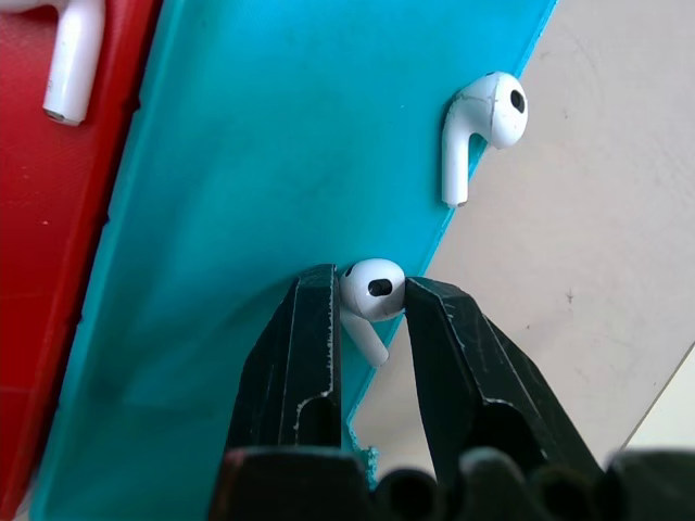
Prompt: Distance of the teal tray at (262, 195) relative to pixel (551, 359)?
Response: Approximately 11.7 cm

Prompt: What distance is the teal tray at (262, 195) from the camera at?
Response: Approximately 9.1 cm

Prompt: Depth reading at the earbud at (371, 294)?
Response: Approximately 9.4 cm

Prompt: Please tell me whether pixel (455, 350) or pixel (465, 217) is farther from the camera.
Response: Pixel (465, 217)

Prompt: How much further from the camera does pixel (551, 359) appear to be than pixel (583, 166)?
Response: Approximately 2.3 cm

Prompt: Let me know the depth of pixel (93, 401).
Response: Approximately 8.8 cm

